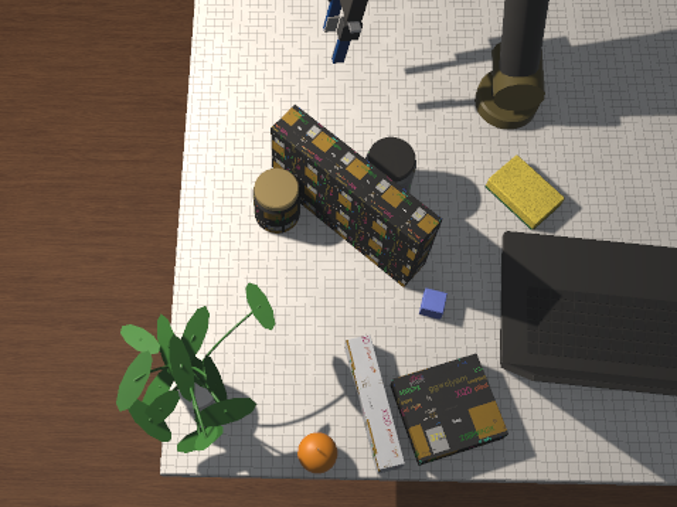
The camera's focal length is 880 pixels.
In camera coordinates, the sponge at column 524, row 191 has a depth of 1.50 meters.
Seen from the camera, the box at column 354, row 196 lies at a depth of 1.32 meters.
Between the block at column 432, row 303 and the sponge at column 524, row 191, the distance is 0.26 meters.
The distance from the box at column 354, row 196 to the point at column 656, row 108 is 0.65 meters.
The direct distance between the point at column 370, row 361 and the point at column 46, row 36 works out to 1.77 meters.
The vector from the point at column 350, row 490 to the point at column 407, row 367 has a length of 0.88 meters.
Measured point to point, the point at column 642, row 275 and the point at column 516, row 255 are 0.21 meters apart.
